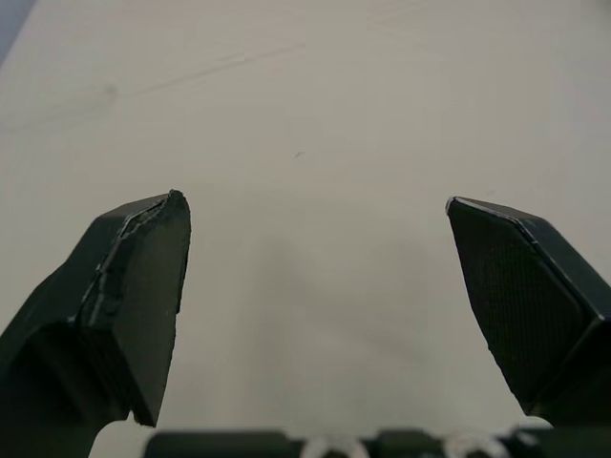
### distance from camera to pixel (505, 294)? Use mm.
Approx. 74 millimeters

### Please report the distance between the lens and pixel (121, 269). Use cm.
Approx. 6.0 centimeters

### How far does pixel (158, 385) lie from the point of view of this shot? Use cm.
Approx. 7.1 centimeters

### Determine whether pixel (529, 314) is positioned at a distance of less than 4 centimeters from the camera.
No

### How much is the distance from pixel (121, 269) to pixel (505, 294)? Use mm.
Approx. 71 millimeters

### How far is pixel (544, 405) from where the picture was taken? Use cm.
Approx. 6.5 centimeters

